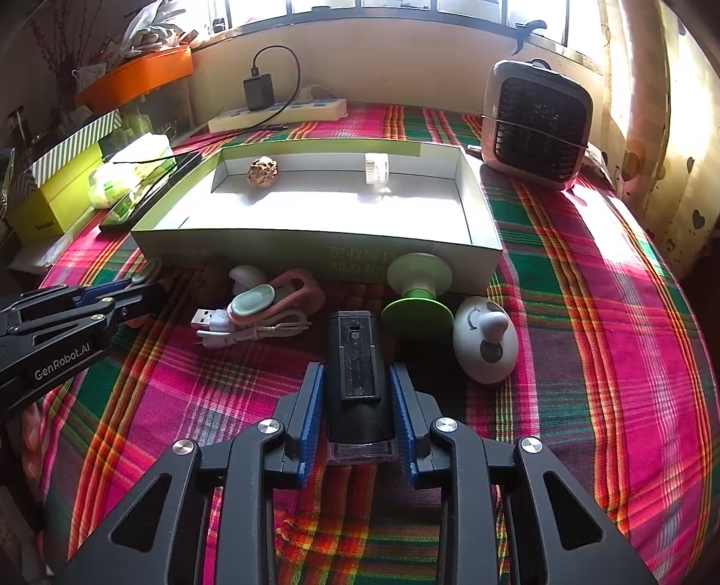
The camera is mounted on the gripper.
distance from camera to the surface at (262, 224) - 8.1 in
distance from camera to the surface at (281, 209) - 8.6 in
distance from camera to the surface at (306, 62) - 16.9 in
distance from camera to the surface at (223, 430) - 4.3 in
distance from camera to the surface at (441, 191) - 9.1 in
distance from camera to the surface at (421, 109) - 18.0 in
